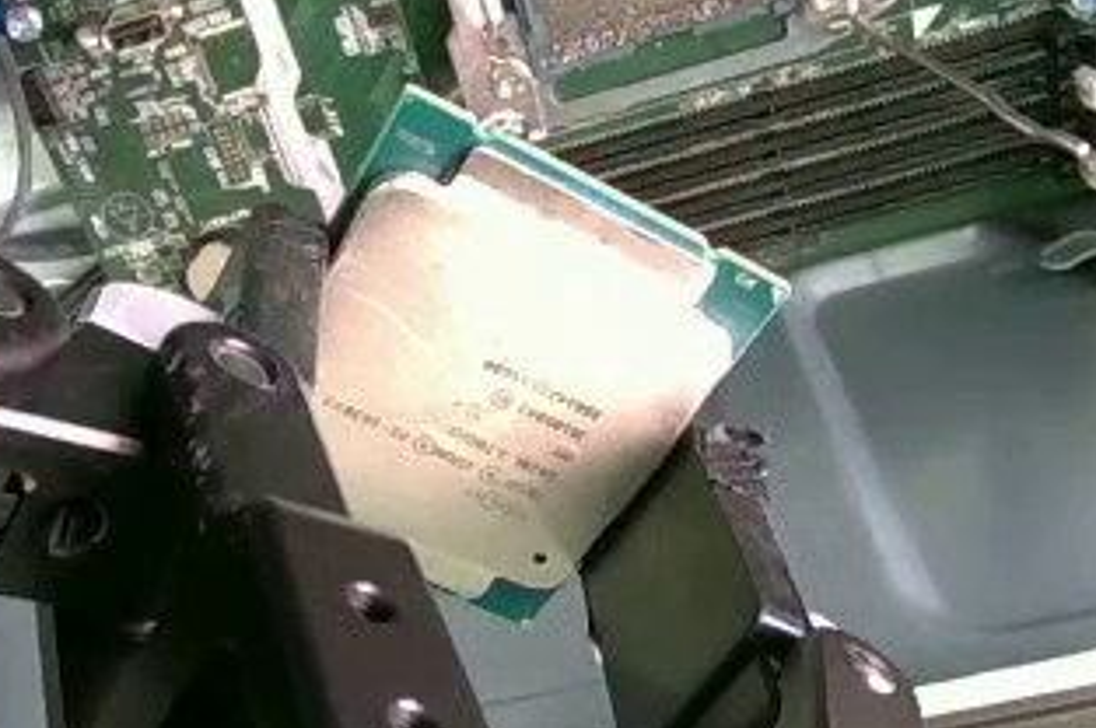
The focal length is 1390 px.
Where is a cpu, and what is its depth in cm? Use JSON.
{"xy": [537, 379], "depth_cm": 14.6}
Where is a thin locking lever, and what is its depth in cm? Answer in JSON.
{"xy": [1017, 120], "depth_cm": 31.1}
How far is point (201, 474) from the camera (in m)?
0.10
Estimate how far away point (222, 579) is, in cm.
9.1
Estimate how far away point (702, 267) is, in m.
0.14
